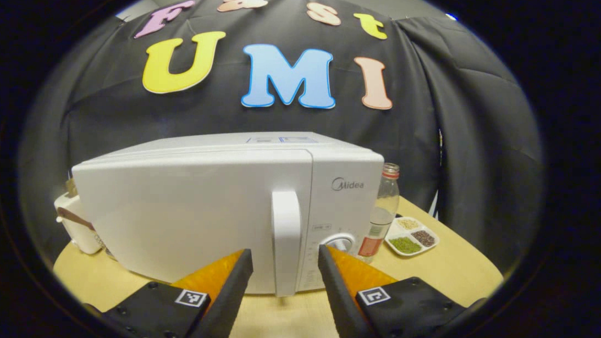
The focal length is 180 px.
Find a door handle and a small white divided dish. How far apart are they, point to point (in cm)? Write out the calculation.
Door handle: pixel (286, 238), depth ≈ 13.7 cm
Small white divided dish: pixel (412, 237), depth ≈ 35.1 cm
Difference across the image ≈ 36.8 cm
Depth difference = 35.1 - 13.7 = 21.4 cm
Total distance = √(difference across the image² + depth difference²) = √(36.8² + 21.4²) = 42.6 cm
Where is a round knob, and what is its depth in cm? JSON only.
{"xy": [338, 243], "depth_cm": 17.4}
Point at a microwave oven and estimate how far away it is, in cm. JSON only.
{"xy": [227, 210], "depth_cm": 16.0}
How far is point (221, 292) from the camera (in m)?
0.074
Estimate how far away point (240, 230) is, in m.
0.169
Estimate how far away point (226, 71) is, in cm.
49.9
